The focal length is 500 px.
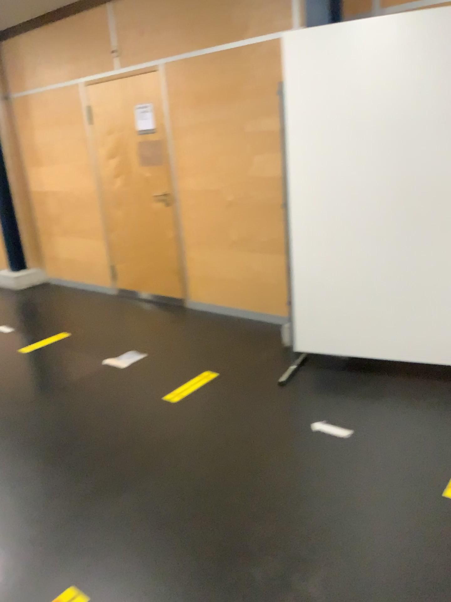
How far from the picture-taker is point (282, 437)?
2.51 metres

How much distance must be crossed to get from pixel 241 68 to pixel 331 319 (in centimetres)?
190

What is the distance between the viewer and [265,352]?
3492mm

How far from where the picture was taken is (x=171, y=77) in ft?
13.3

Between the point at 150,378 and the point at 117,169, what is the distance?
2183 millimetres

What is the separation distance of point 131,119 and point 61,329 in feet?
6.13

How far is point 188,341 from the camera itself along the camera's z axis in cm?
380

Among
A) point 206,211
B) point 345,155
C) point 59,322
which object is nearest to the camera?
point 345,155

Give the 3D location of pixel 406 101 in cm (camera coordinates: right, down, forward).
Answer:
(91, -96, 251)

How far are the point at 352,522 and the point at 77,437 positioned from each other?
1.47 meters

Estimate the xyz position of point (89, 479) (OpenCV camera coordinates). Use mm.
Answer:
(-621, 850, 2305)

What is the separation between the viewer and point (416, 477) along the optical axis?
7.00 feet

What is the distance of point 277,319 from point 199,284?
818 millimetres

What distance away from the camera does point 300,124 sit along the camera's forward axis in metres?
2.69

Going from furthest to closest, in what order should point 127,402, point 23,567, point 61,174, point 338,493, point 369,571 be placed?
point 61,174, point 127,402, point 338,493, point 23,567, point 369,571

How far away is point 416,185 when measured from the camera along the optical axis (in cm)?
262

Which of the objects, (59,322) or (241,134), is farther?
(59,322)

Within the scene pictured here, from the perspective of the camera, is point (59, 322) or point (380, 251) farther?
point (59, 322)

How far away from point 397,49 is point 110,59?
2789 millimetres

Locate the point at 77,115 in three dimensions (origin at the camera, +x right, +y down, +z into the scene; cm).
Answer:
(-136, -165, 463)

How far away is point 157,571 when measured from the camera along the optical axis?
5.82 feet

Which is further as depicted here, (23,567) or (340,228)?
(340,228)

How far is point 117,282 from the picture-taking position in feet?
16.0
